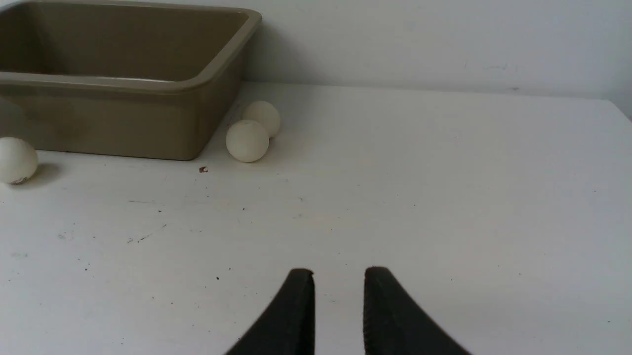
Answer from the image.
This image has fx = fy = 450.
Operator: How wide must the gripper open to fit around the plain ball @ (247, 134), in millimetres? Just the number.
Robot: 39
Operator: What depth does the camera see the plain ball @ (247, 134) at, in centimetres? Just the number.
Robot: 41.1
